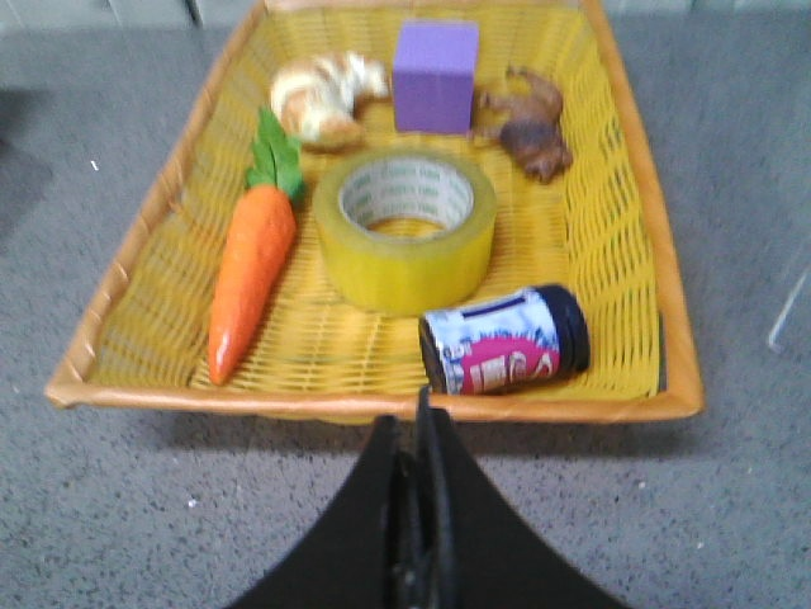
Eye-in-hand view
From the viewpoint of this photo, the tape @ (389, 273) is 34.5cm away.
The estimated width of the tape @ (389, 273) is 9.9cm.
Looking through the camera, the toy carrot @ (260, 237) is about 38.1cm away.
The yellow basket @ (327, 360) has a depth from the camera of 35.5cm.
